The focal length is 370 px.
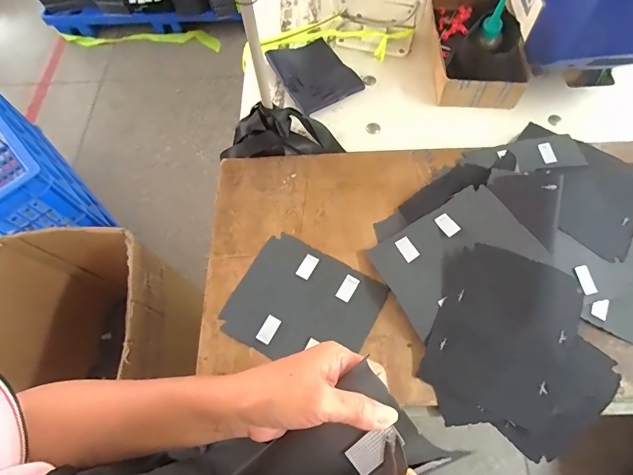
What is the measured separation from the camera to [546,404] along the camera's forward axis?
1.505 feet

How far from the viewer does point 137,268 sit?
2.648ft

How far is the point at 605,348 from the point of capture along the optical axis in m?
0.486

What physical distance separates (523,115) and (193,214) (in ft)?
4.462

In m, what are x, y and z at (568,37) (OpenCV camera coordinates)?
(0.367, -0.290, 0.533)

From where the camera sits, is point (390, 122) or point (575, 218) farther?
point (390, 122)

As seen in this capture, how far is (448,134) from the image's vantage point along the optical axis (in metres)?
0.660

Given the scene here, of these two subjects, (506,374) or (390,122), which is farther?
(390,122)

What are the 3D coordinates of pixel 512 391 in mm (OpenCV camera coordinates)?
(247, 194, 463)

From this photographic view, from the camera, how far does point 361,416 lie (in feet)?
0.769

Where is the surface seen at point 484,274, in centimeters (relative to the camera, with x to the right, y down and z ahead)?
(22.2, 4.9, 48.6)

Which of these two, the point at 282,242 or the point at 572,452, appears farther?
the point at 572,452

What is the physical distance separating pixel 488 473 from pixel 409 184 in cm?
100.6

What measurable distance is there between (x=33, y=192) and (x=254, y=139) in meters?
0.698

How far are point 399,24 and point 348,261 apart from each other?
0.468 m

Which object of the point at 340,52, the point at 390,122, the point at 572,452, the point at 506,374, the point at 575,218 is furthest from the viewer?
the point at 572,452

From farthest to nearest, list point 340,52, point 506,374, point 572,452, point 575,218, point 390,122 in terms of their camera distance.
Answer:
point 572,452 → point 340,52 → point 390,122 → point 575,218 → point 506,374

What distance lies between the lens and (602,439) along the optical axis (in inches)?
43.09

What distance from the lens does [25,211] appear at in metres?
0.990

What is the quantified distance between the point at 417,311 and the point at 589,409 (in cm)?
23.9

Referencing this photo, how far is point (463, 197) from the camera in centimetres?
54.2

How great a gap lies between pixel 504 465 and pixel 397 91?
43.89 inches

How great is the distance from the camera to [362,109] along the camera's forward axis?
680 mm
